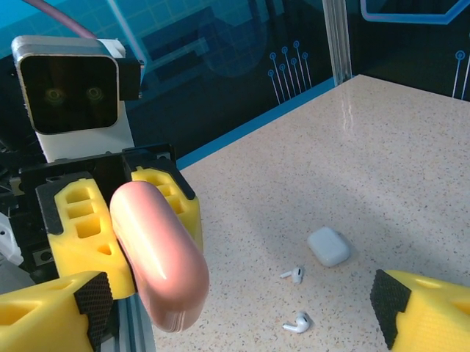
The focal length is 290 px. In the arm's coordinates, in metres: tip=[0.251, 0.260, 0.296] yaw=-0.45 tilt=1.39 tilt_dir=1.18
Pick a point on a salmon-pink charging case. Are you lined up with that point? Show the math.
Salmon-pink charging case: at (158, 257)
Spot straight below the gripper: below the picture
Error right in the picture ≈ -0.025 m
Error up in the picture ≈ 0.008 m
Picture right, in the arm's axes = (cos(yaw), sin(yaw)) = (cos(-0.45), sin(-0.45)) = (0.900, -0.435)
Picture up, in the arm's axes = (-sin(yaw), cos(yaw)) = (0.435, 0.900)
Move = error right × picture right + error up × picture up = -0.025 × (0.900, -0.435) + 0.008 × (0.435, 0.900) = (-0.019, 0.018) m
New position = tip + move = (0.251, 0.260) + (-0.019, 0.018) = (0.232, 0.278) m
Length of the move = √((-0.019)² + 0.018²) = 0.026 m
Lined up (within 0.02 m)? 0.026 ≥ 0.02, so no
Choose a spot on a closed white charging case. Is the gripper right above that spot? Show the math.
Closed white charging case: at (328, 246)
Spot straight below the gripper: below the picture
Error right in the picture ≈ 0.048 m
Error up in the picture ≈ 0.210 m
Picture right, in the arm's axes = (cos(yaw), sin(yaw)) = (cos(-0.45), sin(-0.45)) = (0.900, -0.435)
Picture up, in the arm's axes = (-sin(yaw), cos(yaw)) = (0.435, 0.900)
Move = error right × picture right + error up × picture up = 0.048 × (0.900, -0.435) + 0.210 × (0.435, 0.900) = (0.135, 0.168) m
New position = tip + move = (0.251, 0.260) + (0.135, 0.168) = (0.386, 0.428) m
Length of the move = √(0.135² + 0.168²) = 0.216 m
Lined up (within 0.02 m)? 0.216 ≥ 0.02, so no
